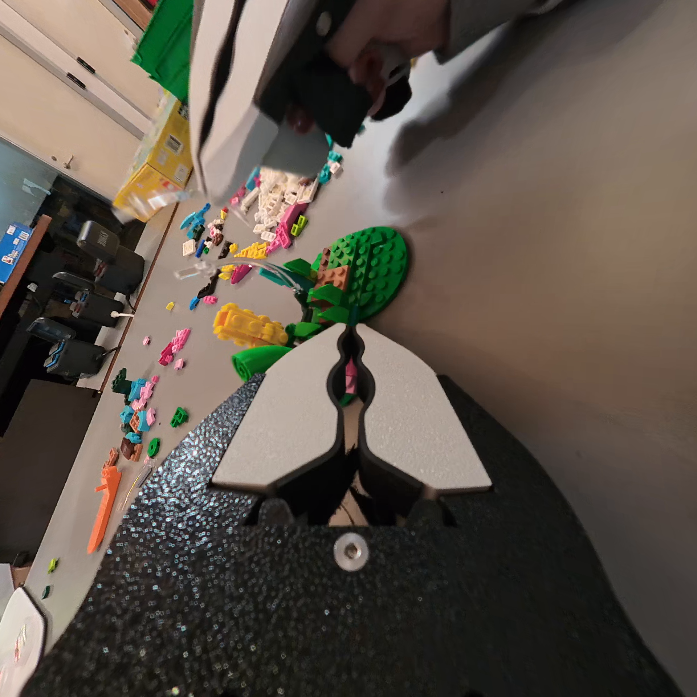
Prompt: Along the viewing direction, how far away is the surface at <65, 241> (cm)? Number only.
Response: 303.2

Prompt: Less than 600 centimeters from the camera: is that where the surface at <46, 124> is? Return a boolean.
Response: True

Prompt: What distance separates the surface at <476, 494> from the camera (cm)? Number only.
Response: 6.3

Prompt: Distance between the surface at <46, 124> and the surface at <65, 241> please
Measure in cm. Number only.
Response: 113.5

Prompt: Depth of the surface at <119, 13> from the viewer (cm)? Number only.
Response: 341.3

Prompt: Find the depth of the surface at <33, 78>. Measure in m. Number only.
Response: 2.849

